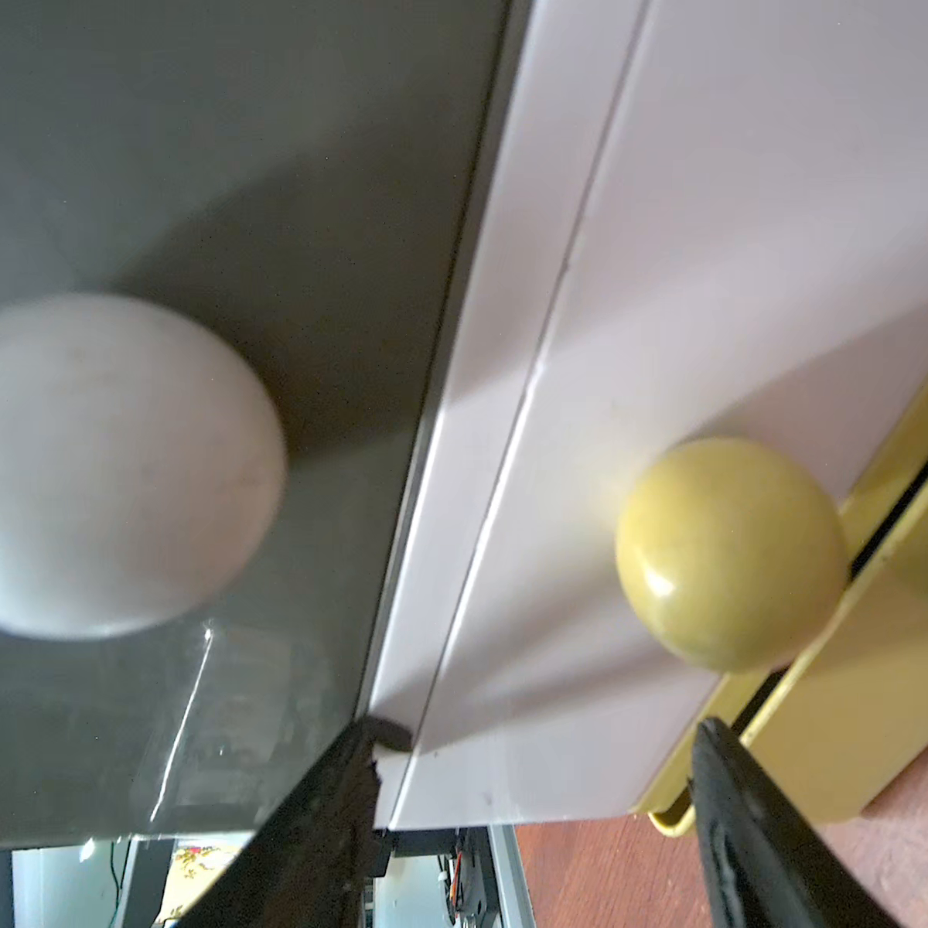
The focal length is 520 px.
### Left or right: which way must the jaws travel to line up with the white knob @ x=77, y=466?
left

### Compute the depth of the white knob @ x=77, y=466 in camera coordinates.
47 mm

